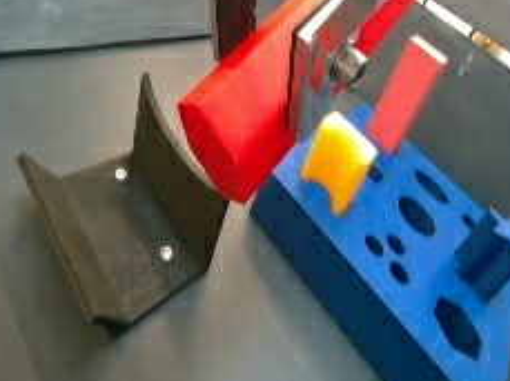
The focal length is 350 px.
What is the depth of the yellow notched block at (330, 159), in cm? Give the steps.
True span ≈ 5.1 cm
Opposite edges: (311, 148), (363, 178)
Span in the image = √((363 − 311)² + (178 − 148)²) = 60 px
Depth = focal length × true span ÷ span in the image = 350 × 5.1 ÷ 60 = 29.7 cm
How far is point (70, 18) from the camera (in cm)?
41.2
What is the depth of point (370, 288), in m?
0.28
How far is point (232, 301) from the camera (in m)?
0.29
